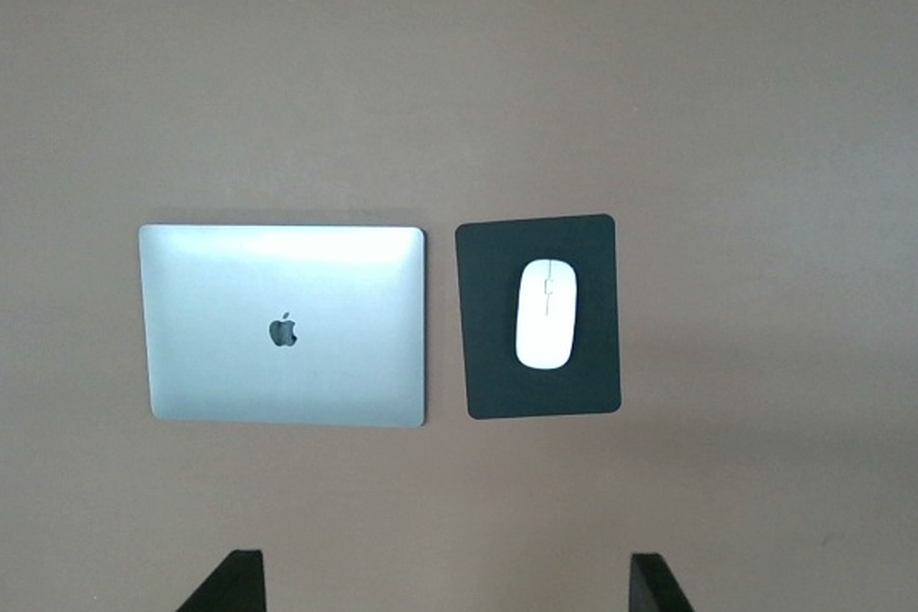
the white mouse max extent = 0.112 metres
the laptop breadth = 0.210 metres
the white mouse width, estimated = 0.057 metres
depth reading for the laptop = 0.658 metres
